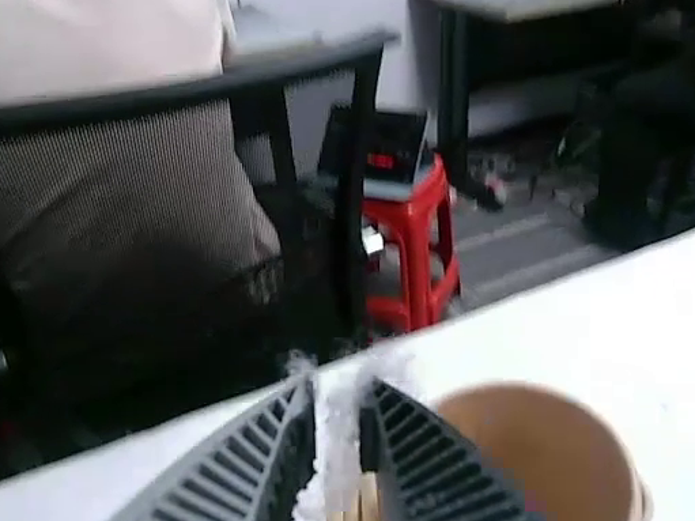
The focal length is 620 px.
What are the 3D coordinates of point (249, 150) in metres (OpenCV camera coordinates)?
(-0.102, -0.115, 0.644)

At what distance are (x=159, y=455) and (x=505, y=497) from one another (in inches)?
14.59

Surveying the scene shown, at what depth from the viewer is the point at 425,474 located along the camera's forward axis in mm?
94

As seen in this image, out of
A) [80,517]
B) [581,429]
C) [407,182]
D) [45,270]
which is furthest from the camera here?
[407,182]

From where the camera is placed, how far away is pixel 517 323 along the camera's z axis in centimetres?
49.4

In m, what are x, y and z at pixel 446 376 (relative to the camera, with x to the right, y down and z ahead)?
(0.073, 0.085, 0.454)

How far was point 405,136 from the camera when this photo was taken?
107.0 cm

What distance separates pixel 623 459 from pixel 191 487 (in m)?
0.159

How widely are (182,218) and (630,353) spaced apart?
16.99 inches

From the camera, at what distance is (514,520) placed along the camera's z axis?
8.6 centimetres

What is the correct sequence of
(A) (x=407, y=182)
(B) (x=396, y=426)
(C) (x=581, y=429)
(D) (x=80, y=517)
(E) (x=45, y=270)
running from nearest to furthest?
(B) (x=396, y=426), (C) (x=581, y=429), (D) (x=80, y=517), (E) (x=45, y=270), (A) (x=407, y=182)

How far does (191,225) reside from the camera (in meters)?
0.645

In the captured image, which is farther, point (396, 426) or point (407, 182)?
point (407, 182)

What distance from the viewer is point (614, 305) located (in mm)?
507

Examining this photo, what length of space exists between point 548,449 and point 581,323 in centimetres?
28.9

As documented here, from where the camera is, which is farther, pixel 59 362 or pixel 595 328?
pixel 59 362

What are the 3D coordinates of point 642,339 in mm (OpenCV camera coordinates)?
(224, 60, 475)

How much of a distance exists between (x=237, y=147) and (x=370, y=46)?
0.547 feet

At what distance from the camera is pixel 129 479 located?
401mm

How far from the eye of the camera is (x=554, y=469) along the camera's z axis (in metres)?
0.225

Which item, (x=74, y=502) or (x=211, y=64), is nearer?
(x=74, y=502)

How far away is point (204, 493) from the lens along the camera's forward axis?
8.9cm

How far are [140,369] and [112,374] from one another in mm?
31
